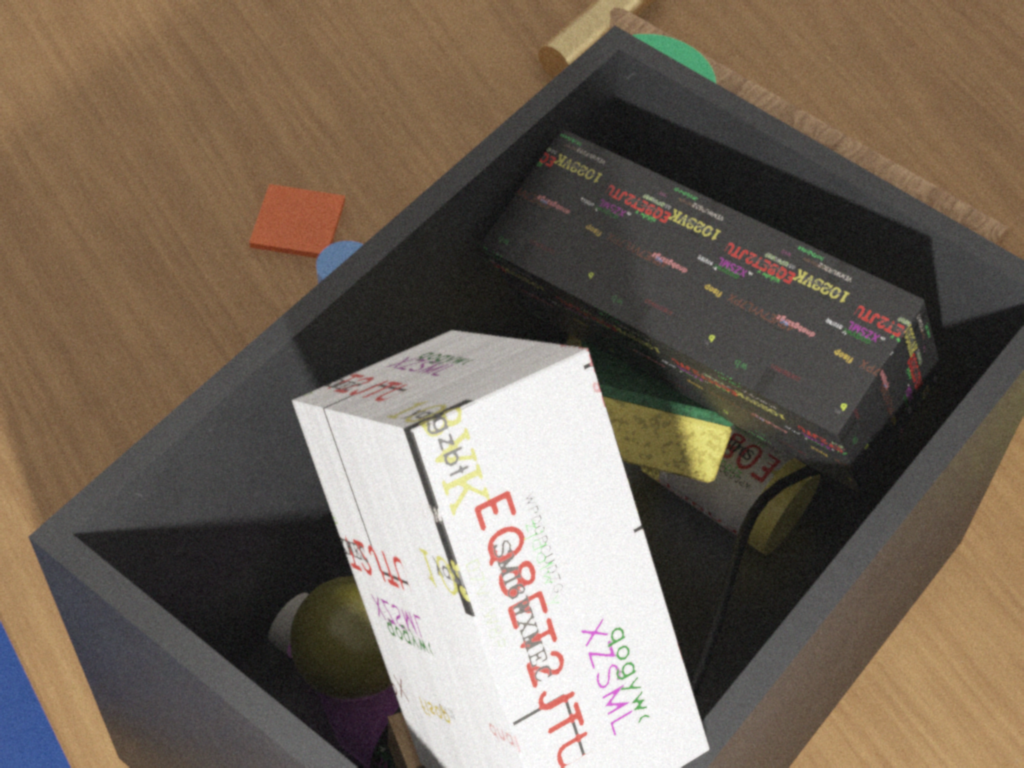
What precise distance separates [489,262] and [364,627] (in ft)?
0.651

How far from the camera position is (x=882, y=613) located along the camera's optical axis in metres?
0.805

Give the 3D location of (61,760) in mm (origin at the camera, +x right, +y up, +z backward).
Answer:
(-406, -339, -1526)

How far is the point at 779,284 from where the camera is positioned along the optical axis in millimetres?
743

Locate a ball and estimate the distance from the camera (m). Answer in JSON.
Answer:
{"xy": [338, 643], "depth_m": 0.752}

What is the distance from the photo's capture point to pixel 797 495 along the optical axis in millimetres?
884

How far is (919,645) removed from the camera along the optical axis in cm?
89.1

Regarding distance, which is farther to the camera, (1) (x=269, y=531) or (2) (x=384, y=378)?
(1) (x=269, y=531)

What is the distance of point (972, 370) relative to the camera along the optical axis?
0.811m

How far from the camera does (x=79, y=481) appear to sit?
934mm

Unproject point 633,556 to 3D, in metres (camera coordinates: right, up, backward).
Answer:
(0.043, -0.061, -0.595)

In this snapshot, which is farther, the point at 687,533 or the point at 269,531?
the point at 687,533

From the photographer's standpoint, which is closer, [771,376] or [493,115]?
[771,376]

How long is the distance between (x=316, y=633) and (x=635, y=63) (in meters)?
0.314

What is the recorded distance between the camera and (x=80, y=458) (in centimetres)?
94.3

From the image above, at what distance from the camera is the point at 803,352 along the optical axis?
72.6 cm

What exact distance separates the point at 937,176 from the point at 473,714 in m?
0.612

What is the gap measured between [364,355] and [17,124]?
1.369 feet

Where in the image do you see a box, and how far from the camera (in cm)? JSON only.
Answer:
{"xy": [718, 307], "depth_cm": 74.8}
